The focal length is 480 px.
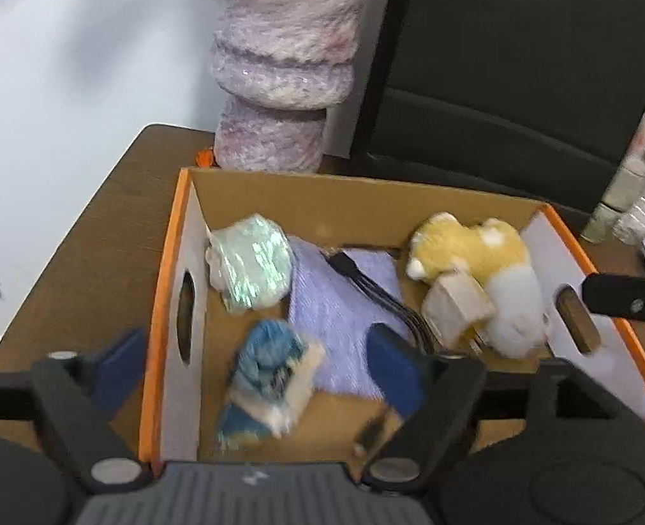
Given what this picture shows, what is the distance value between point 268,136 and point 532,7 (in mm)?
253

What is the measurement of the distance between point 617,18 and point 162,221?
425mm

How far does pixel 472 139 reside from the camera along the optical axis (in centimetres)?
39.4

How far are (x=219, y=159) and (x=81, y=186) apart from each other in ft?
0.89

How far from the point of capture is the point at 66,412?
7.1cm

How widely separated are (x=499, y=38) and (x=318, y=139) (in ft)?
0.62

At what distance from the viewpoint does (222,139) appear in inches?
16.93

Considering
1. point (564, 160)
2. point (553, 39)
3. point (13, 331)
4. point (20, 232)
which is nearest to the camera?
point (13, 331)

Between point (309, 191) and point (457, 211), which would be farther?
point (457, 211)

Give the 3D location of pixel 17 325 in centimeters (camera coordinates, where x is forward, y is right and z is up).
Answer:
(27.4, -20.4, -4.8)

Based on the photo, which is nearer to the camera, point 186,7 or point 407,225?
point 407,225

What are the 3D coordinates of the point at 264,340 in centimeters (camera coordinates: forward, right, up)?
(28.8, -3.5, -4.8)

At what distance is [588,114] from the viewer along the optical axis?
362 mm

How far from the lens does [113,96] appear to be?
1.630ft

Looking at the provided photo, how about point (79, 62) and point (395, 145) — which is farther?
point (79, 62)

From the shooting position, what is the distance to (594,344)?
322mm

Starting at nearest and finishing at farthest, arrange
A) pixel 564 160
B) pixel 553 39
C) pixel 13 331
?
pixel 13 331 → pixel 553 39 → pixel 564 160

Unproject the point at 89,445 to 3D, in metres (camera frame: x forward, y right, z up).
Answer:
(0.063, -0.035, -0.029)

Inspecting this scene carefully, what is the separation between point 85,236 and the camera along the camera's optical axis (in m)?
0.35

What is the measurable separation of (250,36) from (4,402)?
0.32m

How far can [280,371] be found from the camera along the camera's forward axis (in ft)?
0.92

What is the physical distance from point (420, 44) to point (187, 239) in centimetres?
23.3

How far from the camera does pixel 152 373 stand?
0.665ft
